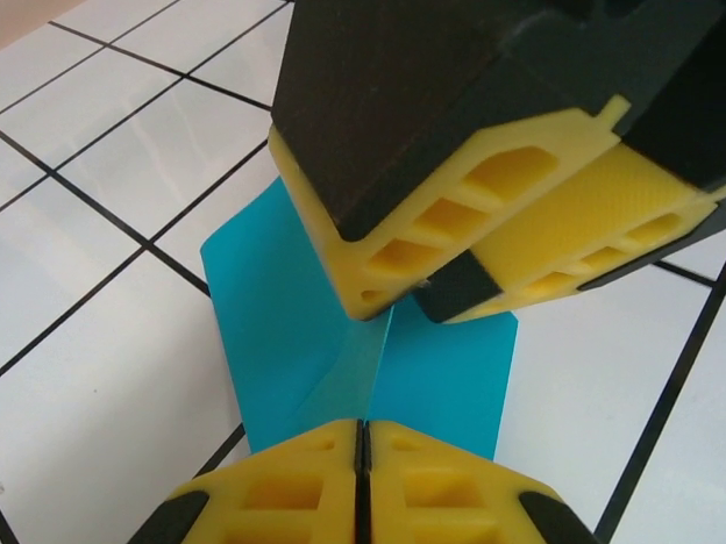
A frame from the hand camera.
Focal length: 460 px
d(pixel <112, 320>, pixel <343, 234>) (cm) = 15.7
distance camera to pixel <136, 514> (cm) = 14.0
sensor-to-pixel <112, 320> distance (cm) = 18.6
